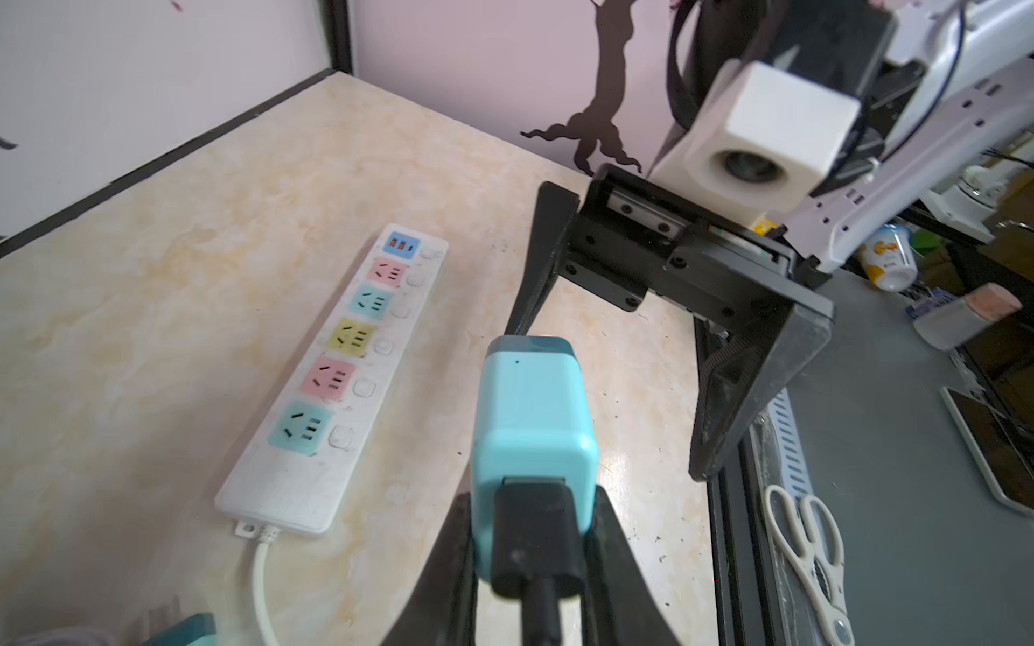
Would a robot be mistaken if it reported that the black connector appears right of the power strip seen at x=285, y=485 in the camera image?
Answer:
no
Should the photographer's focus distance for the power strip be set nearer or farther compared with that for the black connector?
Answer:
farther
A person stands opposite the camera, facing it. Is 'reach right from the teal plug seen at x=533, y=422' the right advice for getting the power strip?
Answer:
yes
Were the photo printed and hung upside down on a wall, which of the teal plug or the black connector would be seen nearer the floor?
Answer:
the teal plug
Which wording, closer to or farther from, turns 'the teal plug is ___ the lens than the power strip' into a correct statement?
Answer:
closer to
